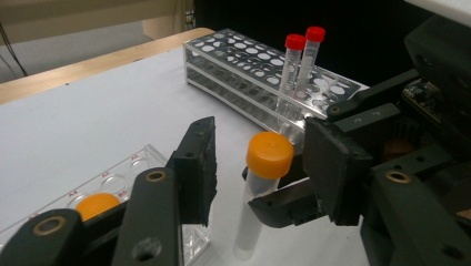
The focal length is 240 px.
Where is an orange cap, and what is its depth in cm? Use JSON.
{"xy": [270, 152], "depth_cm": 10.6}
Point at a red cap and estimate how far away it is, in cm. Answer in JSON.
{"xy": [294, 42], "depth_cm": 25.6}
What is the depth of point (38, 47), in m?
1.867
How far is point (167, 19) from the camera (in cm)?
180.5
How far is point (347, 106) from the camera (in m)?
0.150
